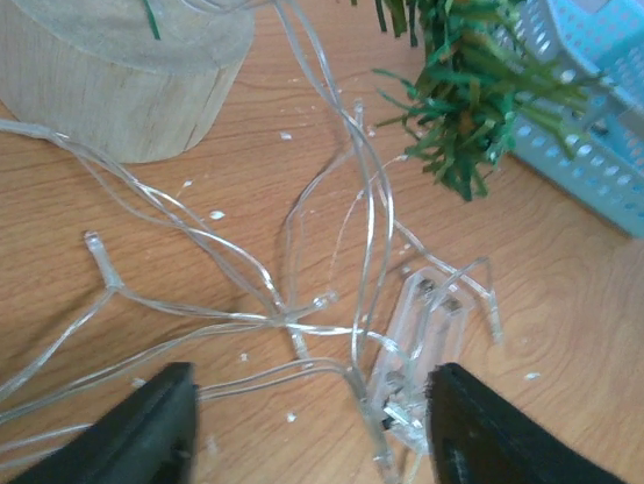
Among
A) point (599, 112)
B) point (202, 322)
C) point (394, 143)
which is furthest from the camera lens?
point (599, 112)

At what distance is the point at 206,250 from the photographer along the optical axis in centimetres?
17.9

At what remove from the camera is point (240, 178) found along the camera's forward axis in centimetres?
20.6

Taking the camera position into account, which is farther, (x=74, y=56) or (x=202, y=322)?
(x=202, y=322)

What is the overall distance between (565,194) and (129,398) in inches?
15.12

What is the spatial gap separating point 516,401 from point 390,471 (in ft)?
0.29

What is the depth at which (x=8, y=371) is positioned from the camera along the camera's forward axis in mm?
127

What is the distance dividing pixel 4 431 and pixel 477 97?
0.475ft

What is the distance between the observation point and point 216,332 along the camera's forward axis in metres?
0.17

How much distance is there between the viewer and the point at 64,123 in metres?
0.16

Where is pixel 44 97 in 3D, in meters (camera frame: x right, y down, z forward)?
(-0.095, -0.050, 0.150)

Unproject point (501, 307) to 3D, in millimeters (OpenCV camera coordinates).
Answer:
(101, 37, 260)

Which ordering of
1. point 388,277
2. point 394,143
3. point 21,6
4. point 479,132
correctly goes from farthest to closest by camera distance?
1. point 394,143
2. point 388,277
3. point 21,6
4. point 479,132

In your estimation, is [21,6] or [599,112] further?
[599,112]

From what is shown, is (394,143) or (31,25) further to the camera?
(394,143)

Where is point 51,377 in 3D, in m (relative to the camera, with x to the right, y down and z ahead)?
(-0.080, 0.040, 0.132)

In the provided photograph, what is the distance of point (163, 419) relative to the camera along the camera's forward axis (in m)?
0.08

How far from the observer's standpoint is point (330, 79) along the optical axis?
279 millimetres

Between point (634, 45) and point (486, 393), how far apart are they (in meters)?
0.60

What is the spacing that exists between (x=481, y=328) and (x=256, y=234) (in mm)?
131

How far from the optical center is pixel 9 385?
0.13 meters

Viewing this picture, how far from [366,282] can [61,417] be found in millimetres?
133

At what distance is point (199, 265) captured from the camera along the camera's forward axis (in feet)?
0.57
